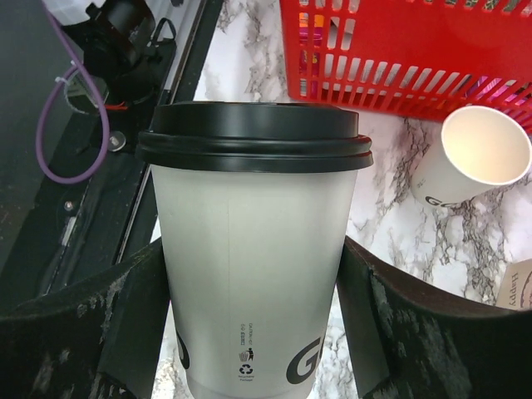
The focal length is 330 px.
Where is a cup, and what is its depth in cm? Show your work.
Position in the image: (480, 153)
Opposite edges: (451, 113), (481, 193)
Size in pixels = sqrt((481 - 451)^2 + (193 - 113)^2) = 85 px
True size ≈ 8.6 cm
Depth = focal length * true size / size in pixels = 330 * 8.6 / 85 = 33.4 cm
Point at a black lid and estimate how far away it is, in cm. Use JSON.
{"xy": [194, 136], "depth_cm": 9.1}
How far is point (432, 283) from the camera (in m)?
0.379
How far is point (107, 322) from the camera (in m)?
0.084
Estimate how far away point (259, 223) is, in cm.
9.5
